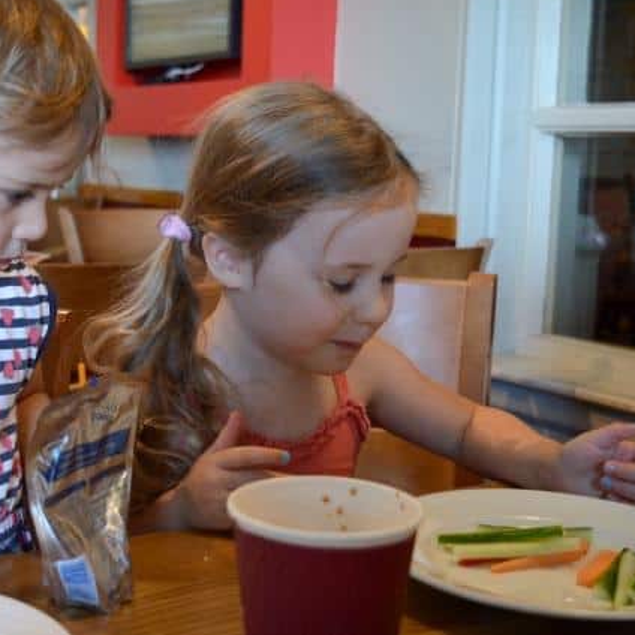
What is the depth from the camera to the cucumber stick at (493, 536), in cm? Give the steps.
Edge pixels: (437, 536), (563, 533)
True size across the view ≈ 9.1 cm
Size in the image = √((563 - 437)² + (536 - 533)²) = 126 px
Focal length ≈ 1110 px
Distance = focal length × true size / size in the image = 1110 × 9.1 / 126 = 80.2 cm
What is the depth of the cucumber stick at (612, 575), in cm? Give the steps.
Edge pixels: (624, 548), (611, 602)
True size across the view ≈ 3.7 cm
Size in the image = √((624 - 611)² + (602 - 548)²) = 56 px
Distance = focal length × true size / size in the image = 1110 × 3.7 / 56 = 73.3 cm
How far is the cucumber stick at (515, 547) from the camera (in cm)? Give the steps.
Edge pixels: (447, 551), (586, 541)
True size across the view ≈ 9.9 cm
Size in the image = √((586 - 447)² + (551 - 541)²) = 139 px
Distance = focal length × true size / size in the image = 1110 × 9.9 / 139 = 79.1 cm
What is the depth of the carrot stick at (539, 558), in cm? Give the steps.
Edge pixels: (492, 571), (588, 547)
True size across the view ≈ 7.1 cm
Size in the image = √((588 - 492)² + (571 - 547)²) = 99 px
Distance = focal length × true size / size in the image = 1110 × 7.1 / 99 = 79.6 cm
